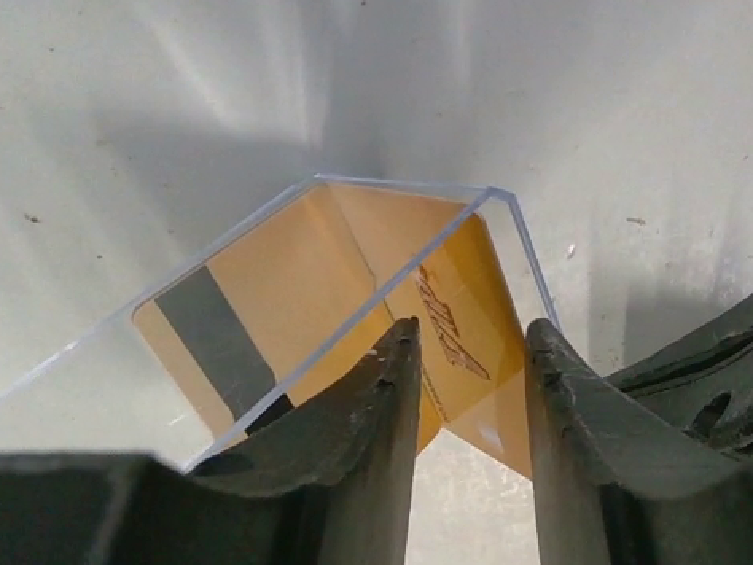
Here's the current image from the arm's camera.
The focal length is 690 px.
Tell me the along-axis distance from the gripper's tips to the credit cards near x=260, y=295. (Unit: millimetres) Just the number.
16
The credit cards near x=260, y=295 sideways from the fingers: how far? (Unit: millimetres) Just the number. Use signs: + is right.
-51
